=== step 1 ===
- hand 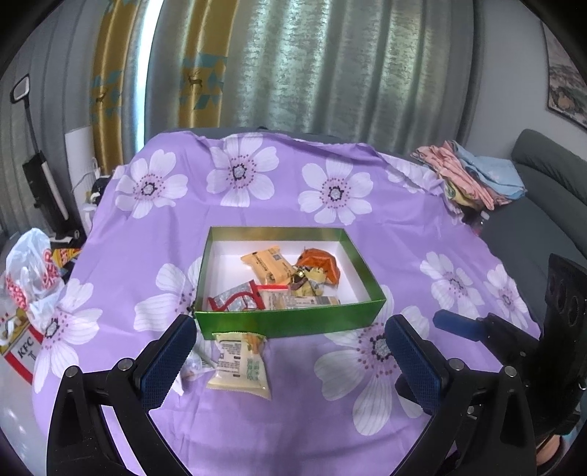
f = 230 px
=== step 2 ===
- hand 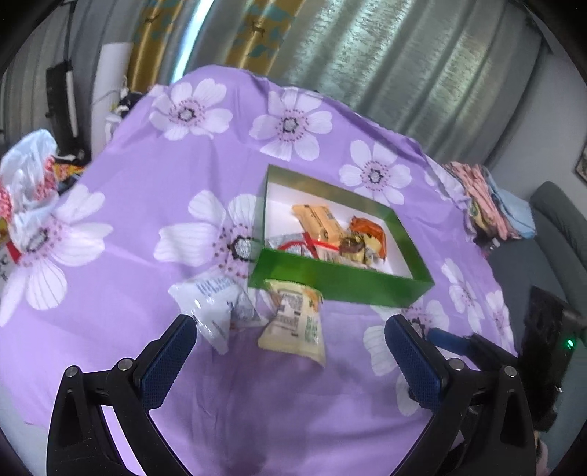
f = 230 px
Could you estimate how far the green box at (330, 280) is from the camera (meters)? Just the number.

0.260

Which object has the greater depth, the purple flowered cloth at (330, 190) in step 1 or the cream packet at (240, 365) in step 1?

purple flowered cloth

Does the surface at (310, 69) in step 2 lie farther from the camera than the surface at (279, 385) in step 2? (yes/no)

Yes.

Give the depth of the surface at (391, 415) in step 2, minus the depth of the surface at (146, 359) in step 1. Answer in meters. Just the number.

0.127

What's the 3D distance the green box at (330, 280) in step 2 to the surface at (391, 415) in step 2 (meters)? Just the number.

0.186

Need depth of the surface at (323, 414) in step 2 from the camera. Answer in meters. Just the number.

0.178

